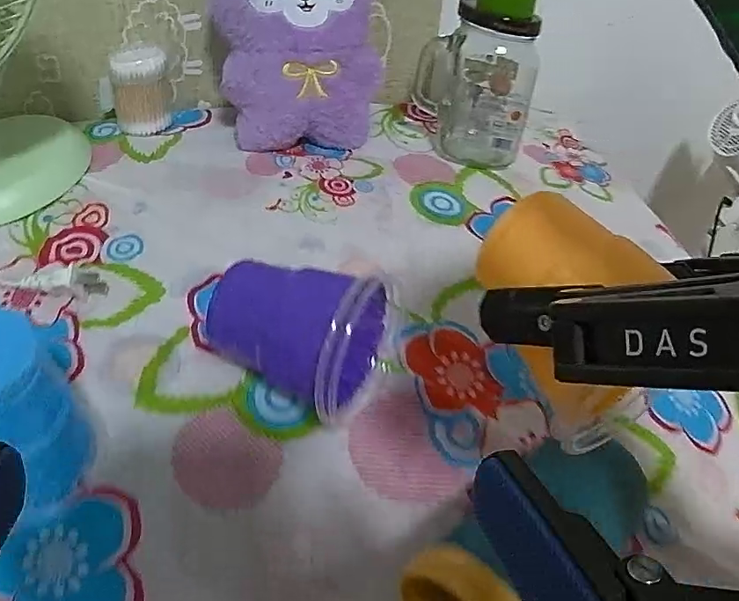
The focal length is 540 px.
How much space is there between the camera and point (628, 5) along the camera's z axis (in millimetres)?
560

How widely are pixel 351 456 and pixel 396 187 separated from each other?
0.801ft

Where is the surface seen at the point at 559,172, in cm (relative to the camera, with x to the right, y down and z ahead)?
(19.1, -12.2, 49.9)

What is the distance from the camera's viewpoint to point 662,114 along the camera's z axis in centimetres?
69.5

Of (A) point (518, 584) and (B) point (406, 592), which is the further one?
(B) point (406, 592)

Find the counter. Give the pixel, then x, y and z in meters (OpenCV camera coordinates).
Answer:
[240,511], at (-0.055, 0.096, 0.226)

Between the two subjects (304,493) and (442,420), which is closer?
(304,493)

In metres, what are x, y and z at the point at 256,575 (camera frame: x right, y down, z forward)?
(-0.043, 0.117, 0.206)

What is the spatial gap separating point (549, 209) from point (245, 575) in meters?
0.192

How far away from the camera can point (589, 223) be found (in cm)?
19.4

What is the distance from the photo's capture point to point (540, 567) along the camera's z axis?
86 mm

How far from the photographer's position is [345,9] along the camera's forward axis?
0.401 m

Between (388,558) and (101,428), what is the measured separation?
0.153m

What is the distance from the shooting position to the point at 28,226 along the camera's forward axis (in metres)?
0.343

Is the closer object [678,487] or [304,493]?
[304,493]

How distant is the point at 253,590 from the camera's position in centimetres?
20.1

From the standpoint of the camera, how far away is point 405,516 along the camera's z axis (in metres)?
0.238

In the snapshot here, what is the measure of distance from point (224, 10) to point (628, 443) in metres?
0.431
